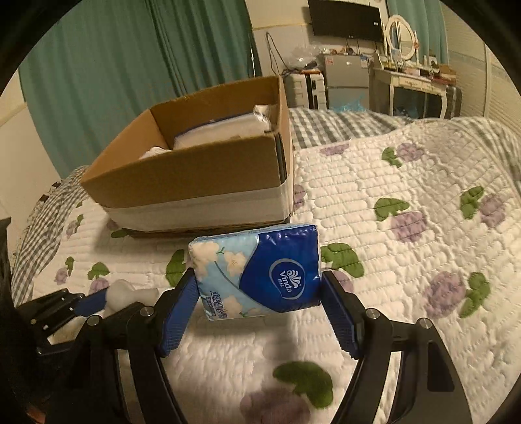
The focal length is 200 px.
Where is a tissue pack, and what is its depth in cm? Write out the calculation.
Position in the image: (257, 271)
Opposite edges: (197, 281), (320, 262)
Apparent span = √((320 - 197)² + (281 - 262)²) = 124 px
Actual span ≈ 6.3 cm
Depth = focal length · actual span / apparent span = 200 · 6.3 / 124 = 10.2 cm
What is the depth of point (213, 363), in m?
0.124
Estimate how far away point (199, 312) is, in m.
0.160
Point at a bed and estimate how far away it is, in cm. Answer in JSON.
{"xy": [407, 202], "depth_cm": 18.3}
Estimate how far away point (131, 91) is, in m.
1.080
